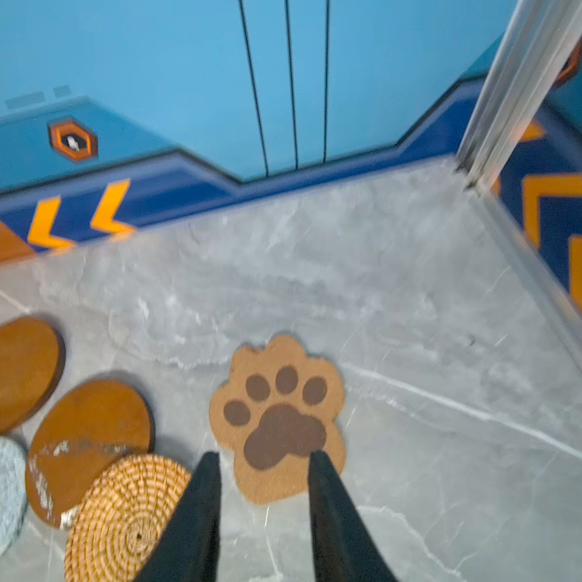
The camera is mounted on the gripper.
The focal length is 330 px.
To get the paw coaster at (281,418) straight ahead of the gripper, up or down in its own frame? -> To aim directly at the paw coaster at (281,418), the end effector must shift, in its own frame, down.
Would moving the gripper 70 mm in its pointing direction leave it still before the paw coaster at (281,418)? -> yes
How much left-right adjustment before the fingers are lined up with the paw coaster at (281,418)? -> The arm's lateral step to align the jaws with the paw coaster at (281,418) is 12 mm right.
